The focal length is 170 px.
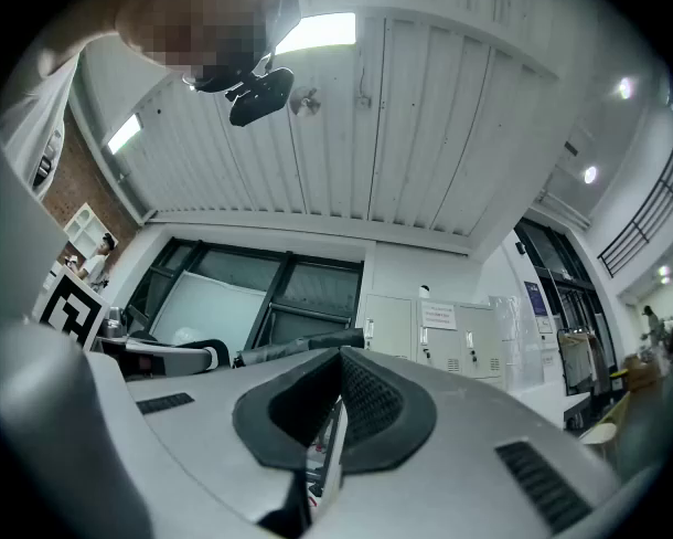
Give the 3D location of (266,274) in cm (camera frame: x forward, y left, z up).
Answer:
(204.9, 89.9, -6.5)

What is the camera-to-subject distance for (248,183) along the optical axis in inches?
66.36

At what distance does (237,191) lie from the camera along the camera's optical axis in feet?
5.90

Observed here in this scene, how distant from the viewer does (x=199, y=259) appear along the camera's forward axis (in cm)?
228.2

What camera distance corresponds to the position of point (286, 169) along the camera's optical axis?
1.49m

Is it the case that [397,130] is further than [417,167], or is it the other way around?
[417,167]

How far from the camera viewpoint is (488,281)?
4.670ft

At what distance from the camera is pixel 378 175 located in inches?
54.03

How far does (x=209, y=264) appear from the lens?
221.6cm

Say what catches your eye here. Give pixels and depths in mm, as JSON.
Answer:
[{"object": "umbrella", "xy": [307, 344], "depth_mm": 257}]

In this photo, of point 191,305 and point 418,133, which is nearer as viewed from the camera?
point 418,133

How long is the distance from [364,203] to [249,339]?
1.78 metres

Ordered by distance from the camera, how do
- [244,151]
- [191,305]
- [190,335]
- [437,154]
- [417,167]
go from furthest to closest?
[191,305] > [244,151] > [417,167] > [437,154] > [190,335]

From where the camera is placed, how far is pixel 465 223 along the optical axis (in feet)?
4.98

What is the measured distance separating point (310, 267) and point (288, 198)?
89.0 cm

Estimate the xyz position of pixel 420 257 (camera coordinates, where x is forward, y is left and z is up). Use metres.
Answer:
(1.639, -0.891, 0.121)

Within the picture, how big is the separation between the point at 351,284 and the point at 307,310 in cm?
62.7

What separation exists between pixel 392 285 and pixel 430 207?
90.2 centimetres
